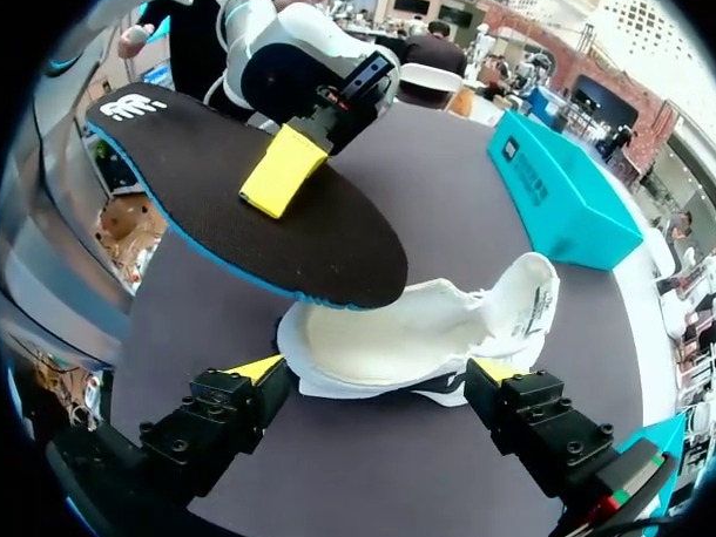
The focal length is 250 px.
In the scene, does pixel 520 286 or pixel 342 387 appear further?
pixel 342 387

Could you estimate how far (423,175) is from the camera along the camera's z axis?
438mm

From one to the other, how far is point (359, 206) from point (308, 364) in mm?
105

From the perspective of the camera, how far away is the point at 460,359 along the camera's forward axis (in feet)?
0.493

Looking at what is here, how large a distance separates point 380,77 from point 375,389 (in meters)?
0.213

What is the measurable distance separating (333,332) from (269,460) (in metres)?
0.166

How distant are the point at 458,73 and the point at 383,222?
1796 millimetres

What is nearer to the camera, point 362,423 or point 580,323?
point 362,423

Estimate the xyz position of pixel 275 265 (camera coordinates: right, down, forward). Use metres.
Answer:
(-0.032, -0.001, 0.091)

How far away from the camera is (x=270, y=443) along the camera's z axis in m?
0.193

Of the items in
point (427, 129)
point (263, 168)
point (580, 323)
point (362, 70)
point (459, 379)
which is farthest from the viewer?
point (427, 129)

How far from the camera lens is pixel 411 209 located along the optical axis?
1.252 ft

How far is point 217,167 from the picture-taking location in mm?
89

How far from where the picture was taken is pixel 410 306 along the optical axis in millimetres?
193

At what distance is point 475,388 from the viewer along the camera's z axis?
0.299 feet

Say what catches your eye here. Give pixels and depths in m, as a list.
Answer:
- shoe [431,327]: 0.192 m

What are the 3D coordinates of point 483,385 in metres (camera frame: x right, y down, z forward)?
(0.051, 0.049, 0.085)

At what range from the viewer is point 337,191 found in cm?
13.3
